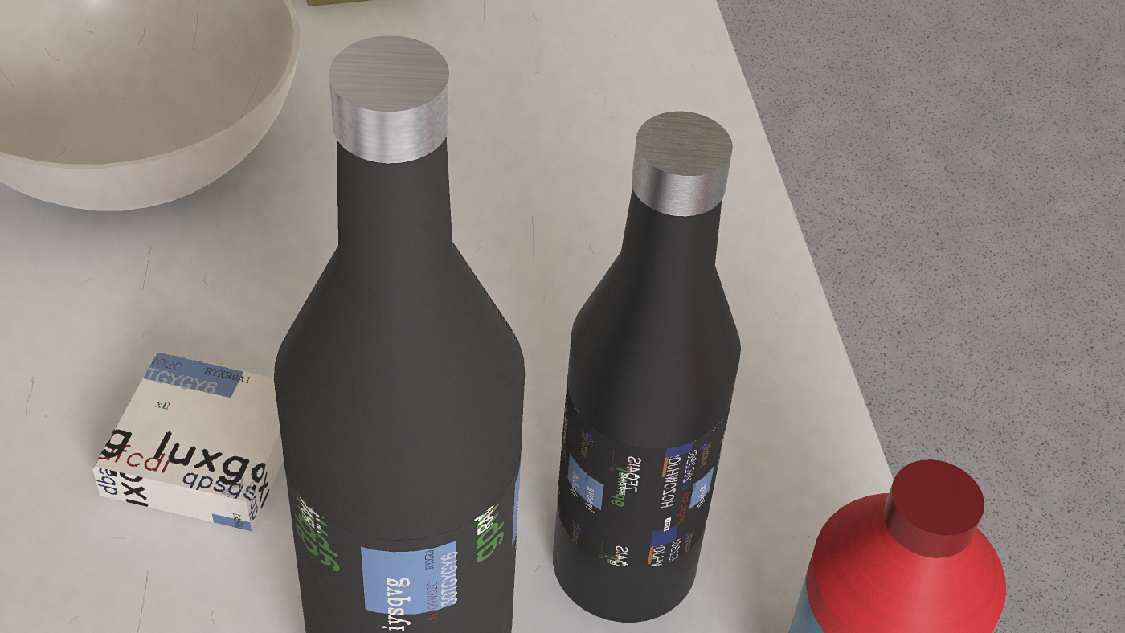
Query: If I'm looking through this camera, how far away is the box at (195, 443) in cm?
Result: 67.1 cm.
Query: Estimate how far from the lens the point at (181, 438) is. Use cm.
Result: 67.2 cm.
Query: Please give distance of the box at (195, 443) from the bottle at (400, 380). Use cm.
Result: 24.7 cm.
